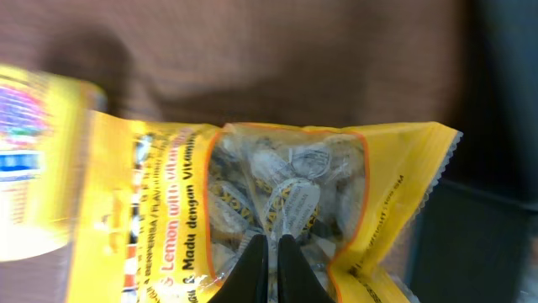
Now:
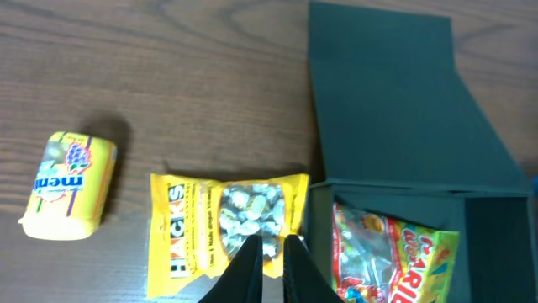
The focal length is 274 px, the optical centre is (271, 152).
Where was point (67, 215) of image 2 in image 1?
[18, 222]
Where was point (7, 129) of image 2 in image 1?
out of view
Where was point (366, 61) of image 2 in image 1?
out of view
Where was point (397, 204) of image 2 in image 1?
out of view
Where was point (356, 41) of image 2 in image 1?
out of view
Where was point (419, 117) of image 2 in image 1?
out of view
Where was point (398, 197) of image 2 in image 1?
out of view
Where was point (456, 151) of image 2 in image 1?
out of view
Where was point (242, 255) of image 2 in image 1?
on the gripper
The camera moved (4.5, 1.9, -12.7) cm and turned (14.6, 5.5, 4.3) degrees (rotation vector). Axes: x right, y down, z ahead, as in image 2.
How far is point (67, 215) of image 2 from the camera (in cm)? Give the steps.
In image 1: (18, 222)
Lens distortion: small
Without the rotation = (18, 222) rotated by (-14.6, -5.5, -4.3) degrees = (-63, 342)
Parallax in x = -63 - 67 = -130 px
Pixels from centre = -63 - 271 = -334 px
Depth = (focal length * move right - pixels from centre * move ahead) / parallax = (274 * 4.5 - (-334) * (-12.7)) / (-130) = (1233 - 4241.8) / (-130) = -3008.8 / (-130) = 23.1 cm
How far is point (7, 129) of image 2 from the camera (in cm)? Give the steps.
In image 1: out of view, so can't triangulate
Depth by eye ~ 28.6 cm
